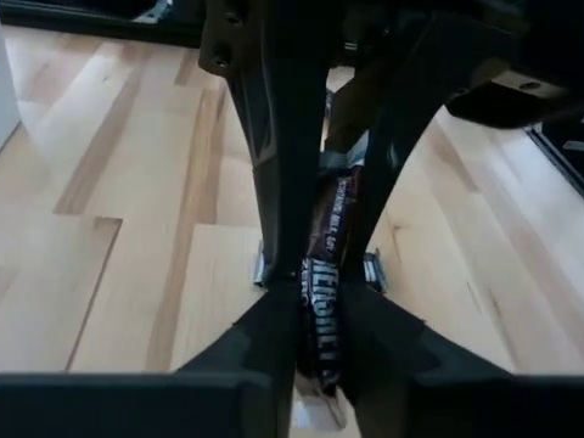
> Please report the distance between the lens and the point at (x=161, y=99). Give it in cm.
Estimated at 35.2 centimetres.
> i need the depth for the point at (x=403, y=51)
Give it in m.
Depth: 0.101 metres.
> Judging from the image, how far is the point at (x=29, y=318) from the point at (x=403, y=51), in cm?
Best guess: 19.9 centimetres.
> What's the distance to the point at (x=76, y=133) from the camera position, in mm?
296 millimetres from the camera.
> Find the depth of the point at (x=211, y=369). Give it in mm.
Close to 58 millimetres.
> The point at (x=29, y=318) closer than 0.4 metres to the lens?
Yep
